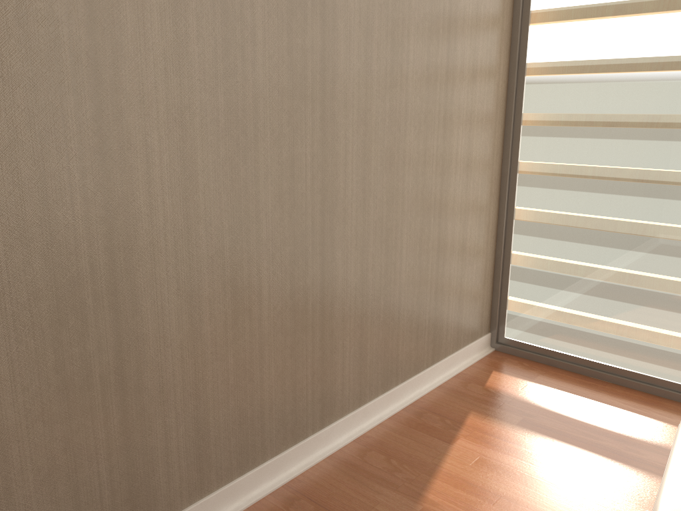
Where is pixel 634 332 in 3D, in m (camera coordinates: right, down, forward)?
(1.76, 0.46, 3.54)

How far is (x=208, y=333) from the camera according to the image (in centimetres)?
222

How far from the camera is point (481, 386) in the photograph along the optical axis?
358cm

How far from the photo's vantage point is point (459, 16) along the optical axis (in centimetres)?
320

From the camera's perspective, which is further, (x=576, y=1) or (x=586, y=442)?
(x=576, y=1)

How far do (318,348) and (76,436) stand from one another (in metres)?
1.14

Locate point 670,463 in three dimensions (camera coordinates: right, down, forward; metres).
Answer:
(1.02, 0.64, 1.81)

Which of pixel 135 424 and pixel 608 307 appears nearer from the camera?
pixel 135 424

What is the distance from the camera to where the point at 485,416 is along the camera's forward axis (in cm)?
324

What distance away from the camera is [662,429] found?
3.12 metres

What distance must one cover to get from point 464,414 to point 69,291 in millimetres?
2240

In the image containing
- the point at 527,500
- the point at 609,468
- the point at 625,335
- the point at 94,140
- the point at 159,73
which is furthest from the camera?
the point at 625,335

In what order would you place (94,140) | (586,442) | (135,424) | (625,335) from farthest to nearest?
1. (625,335)
2. (586,442)
3. (135,424)
4. (94,140)

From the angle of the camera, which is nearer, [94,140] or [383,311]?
[94,140]

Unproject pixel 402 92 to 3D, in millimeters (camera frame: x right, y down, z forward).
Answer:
(307, -807, 2916)

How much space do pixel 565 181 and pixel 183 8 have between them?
2593 millimetres

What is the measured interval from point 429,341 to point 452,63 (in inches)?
62.6

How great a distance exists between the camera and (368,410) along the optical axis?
3111mm

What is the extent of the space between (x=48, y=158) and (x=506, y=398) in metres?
2.75

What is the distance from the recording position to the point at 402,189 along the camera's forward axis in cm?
305

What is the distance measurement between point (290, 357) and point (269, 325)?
220 millimetres

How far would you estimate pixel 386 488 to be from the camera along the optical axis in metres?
2.61

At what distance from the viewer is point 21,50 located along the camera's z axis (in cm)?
158
